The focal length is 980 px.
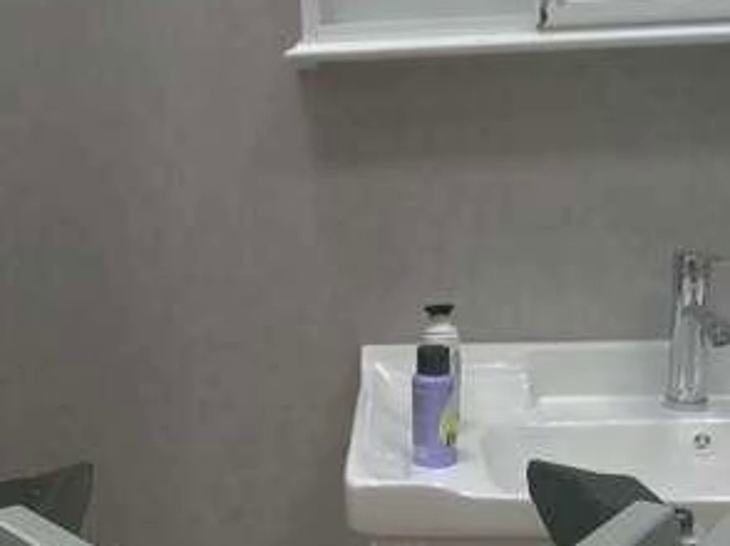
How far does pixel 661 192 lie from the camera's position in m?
1.278

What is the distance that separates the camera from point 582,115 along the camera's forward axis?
1.266 metres

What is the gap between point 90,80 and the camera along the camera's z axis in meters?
1.279

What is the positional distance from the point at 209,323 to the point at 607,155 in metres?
0.562

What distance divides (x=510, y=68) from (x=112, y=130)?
0.527 meters

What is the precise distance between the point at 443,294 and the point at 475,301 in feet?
0.147

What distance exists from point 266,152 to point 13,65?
36.7cm

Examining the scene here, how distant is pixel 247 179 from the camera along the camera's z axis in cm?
129.0

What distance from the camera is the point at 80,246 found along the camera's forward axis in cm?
130.8

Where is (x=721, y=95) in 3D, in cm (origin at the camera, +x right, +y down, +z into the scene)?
(44.0, -22.2, 125.9)

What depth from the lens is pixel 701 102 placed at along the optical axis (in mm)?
1261

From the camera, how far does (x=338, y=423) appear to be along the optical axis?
1321mm

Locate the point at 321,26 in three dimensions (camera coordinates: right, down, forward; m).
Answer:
(-0.054, -0.302, 1.186)

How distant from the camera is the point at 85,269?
1.312m

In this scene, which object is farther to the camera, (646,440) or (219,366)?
(219,366)

